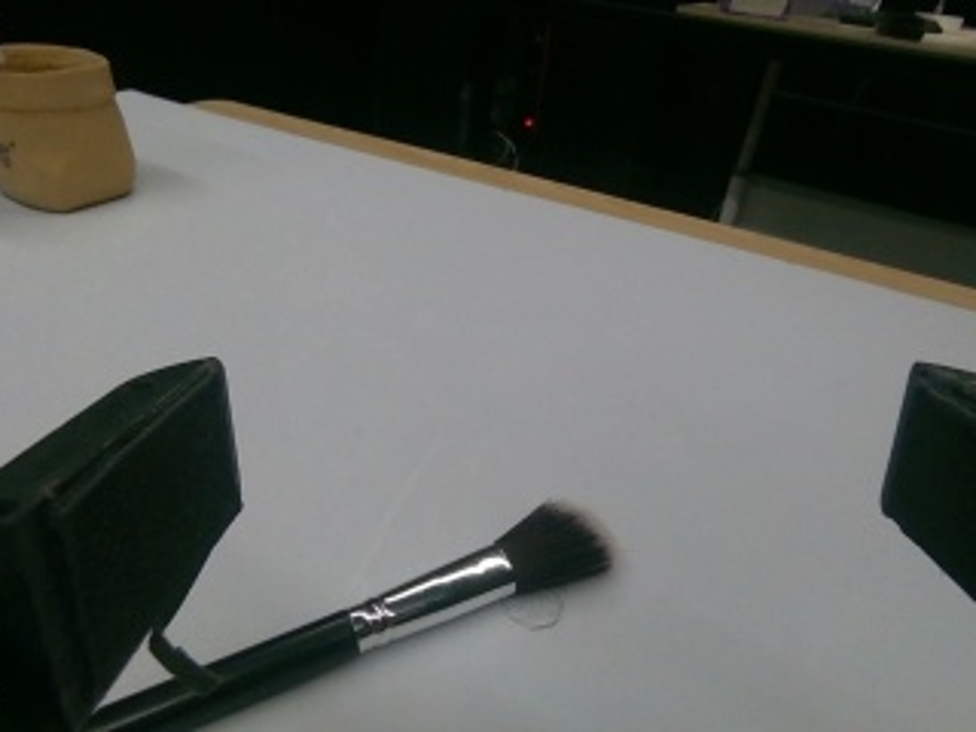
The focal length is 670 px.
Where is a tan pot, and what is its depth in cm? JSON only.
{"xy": [56, 144], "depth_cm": 36.7}
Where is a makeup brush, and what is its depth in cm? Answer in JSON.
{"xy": [547, 553], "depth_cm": 18.8}
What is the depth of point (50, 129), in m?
0.362
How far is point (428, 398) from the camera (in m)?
0.267
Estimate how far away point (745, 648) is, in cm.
18.4
